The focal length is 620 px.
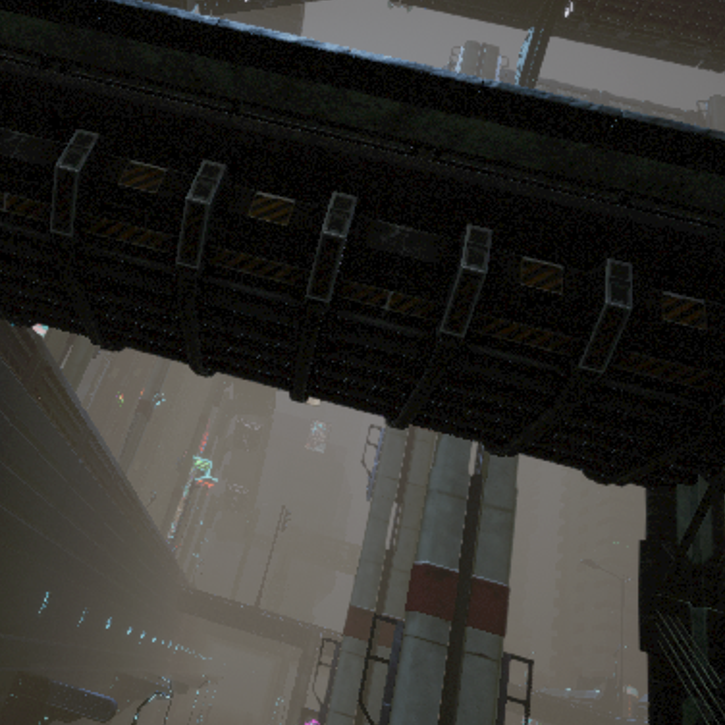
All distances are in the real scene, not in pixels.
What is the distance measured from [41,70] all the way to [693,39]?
21.9m

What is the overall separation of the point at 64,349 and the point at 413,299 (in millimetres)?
24656

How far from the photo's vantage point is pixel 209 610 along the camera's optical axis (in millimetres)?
53997

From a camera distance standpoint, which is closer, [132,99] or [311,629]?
[132,99]

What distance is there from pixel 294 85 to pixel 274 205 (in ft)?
4.08

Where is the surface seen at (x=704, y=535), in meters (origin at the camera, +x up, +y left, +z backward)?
(-2.18, -4.23, -8.48)

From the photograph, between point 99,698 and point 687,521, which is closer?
point 687,521

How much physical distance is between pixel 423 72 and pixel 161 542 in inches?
1670

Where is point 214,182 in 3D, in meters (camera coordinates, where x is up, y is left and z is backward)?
(1.75, 1.47, -5.86)

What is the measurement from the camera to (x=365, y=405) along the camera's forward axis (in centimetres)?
779

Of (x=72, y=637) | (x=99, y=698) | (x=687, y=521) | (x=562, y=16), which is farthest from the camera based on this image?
(x=72, y=637)

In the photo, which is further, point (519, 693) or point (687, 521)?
point (519, 693)

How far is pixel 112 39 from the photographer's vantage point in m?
5.96

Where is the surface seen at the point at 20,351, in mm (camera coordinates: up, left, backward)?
(287, 9598, -16066)

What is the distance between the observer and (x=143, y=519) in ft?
117

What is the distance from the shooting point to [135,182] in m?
5.86

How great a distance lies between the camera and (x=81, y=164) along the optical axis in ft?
18.7

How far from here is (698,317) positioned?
6.22 meters

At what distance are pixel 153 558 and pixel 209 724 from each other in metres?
52.4

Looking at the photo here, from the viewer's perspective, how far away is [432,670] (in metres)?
13.8

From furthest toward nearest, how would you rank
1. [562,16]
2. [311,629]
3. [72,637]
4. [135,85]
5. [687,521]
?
[311,629], [72,637], [562,16], [687,521], [135,85]

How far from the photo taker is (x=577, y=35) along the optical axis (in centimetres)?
2373

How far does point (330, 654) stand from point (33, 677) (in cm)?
3897
